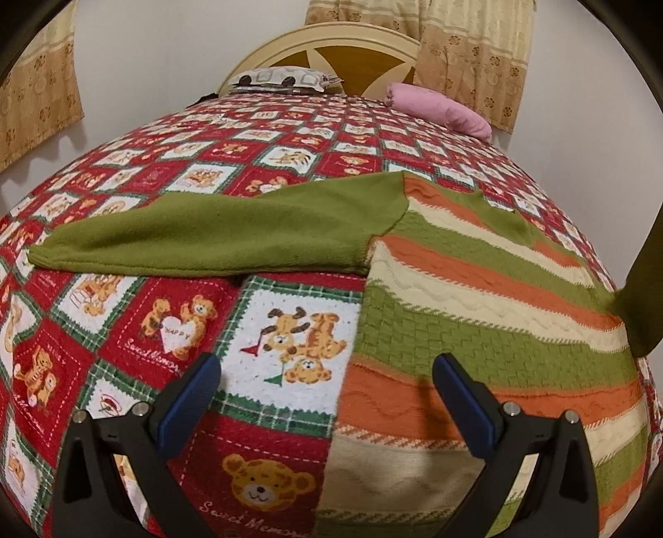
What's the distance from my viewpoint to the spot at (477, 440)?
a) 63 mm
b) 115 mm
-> a
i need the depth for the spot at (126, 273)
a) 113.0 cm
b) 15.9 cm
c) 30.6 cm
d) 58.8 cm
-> b
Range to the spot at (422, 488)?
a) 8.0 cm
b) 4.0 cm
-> a
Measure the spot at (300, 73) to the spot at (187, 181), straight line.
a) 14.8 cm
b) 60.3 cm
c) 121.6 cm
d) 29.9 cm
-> c
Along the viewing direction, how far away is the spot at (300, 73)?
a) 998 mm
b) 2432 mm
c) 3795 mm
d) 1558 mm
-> a
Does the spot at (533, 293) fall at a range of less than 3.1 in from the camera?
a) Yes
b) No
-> b
